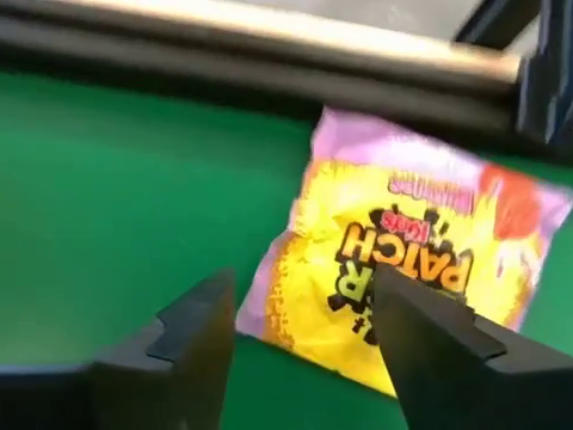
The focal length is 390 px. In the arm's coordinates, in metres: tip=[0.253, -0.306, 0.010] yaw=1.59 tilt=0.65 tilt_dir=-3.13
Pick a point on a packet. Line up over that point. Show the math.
Packet: pixel (406, 204)
Where the gripper would land: (307, 283)
Error right in the picture ≈ 0.030 m
Error up in the picture ≈ 0.023 m
Picture right, in the arm's axes = (cos(yaw), sin(yaw)) = (cos(1.59), sin(1.59)) = (-0.019, 1.000)
Picture up, in the arm's axes = (-sin(yaw), cos(yaw)) = (-1.000, -0.019)
Move = error right × picture right + error up × picture up = 0.030 × (-0.019, 1.000) + 0.023 × (-1.000, -0.019) = (-0.024, 0.030) m
Goal = tip + move = (0.253, -0.306) + (-0.024, 0.030) = (0.229, -0.276) m
Length of the move = √((-0.024)² + 0.030²) = 0.038 m
Lined up to begin with (within 0.02 m)? 0.038 ≥ 0.02, so no
